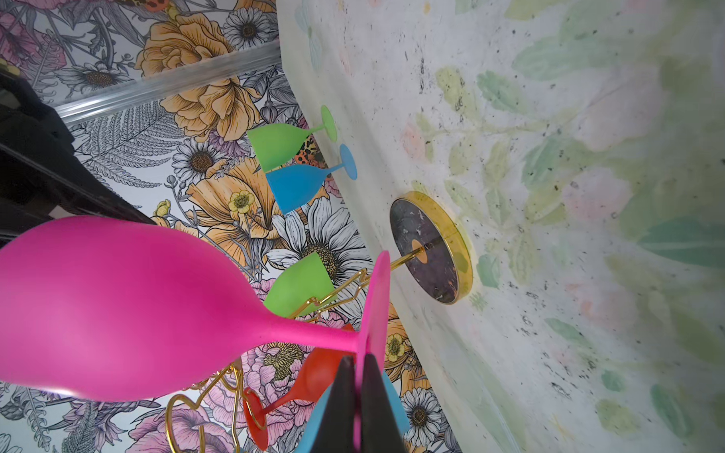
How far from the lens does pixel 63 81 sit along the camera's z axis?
0.58 metres

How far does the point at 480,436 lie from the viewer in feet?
1.75

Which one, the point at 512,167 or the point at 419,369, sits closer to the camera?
the point at 512,167

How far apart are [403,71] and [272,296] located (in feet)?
1.13

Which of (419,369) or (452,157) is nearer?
(452,157)

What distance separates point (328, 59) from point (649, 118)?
1.417 feet

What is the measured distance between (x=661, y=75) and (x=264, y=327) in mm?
212

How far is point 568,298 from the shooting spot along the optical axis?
0.722 ft

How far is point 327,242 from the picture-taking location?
732 mm

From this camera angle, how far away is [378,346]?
11.9 cm

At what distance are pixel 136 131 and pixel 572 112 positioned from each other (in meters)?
0.89

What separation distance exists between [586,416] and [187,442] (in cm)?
74.0

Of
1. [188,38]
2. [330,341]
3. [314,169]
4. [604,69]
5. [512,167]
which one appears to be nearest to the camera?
[330,341]

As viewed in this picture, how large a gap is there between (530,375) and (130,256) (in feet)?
1.23

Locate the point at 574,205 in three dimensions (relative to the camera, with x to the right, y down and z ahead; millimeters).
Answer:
(143, -14, 184)

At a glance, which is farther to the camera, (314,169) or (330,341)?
(314,169)

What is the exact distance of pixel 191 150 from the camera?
0.70 meters

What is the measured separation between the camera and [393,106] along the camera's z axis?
0.33 metres

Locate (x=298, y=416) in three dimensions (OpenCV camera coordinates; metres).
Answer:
(-0.154, 0.425, 0.655)

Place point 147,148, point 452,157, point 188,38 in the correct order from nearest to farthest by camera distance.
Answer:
point 452,157
point 188,38
point 147,148

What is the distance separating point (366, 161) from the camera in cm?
47.7

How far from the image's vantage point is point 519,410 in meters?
0.36

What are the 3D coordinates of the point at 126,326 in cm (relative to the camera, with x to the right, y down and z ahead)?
(-9.5, 3.8, 10.8)
